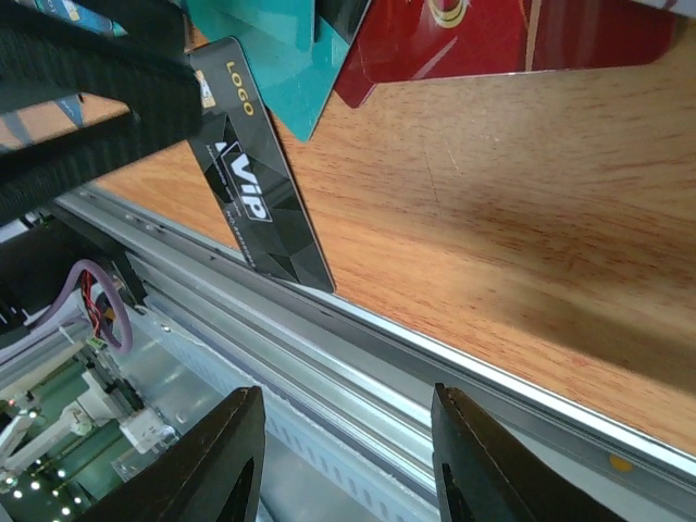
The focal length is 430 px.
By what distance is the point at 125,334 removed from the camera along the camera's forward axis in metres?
0.303

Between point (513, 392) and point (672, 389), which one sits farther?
point (513, 392)

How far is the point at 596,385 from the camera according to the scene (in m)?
0.099

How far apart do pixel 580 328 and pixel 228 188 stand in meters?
0.122

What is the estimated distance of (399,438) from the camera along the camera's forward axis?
0.579ft

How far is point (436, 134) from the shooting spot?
9.0 cm

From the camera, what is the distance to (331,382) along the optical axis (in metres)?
0.192

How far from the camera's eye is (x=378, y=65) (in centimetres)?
8.8

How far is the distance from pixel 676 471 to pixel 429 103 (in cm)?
12.3

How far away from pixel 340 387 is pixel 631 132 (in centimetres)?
15.1

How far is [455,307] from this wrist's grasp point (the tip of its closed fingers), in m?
0.041

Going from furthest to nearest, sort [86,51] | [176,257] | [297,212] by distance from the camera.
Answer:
[176,257]
[297,212]
[86,51]

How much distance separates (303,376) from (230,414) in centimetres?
13.5

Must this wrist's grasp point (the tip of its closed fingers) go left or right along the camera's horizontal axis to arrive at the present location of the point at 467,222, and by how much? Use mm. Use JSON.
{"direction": "right", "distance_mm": 27}

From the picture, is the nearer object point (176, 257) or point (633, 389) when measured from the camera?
point (633, 389)

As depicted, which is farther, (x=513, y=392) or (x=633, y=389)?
(x=513, y=392)

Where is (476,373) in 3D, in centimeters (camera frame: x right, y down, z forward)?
(4.8, 4.2, 15.4)

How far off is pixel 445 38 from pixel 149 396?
30.53 inches

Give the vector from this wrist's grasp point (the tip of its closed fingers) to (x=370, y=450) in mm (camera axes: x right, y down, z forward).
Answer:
(11, 57, 106)

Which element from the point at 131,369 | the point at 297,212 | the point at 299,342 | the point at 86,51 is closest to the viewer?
the point at 86,51

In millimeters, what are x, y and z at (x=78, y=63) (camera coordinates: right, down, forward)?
(-50, -37, 80)

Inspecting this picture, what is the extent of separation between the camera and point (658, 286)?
7.7cm

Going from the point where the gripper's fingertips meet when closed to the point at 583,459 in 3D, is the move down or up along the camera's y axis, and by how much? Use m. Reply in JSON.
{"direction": "down", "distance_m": 0.028}

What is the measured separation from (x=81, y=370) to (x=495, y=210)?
136.9cm

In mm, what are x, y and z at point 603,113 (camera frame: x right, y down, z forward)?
(41, -23, 68)

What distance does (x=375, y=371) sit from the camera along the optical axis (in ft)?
0.553

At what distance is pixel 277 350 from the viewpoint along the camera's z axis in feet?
0.701
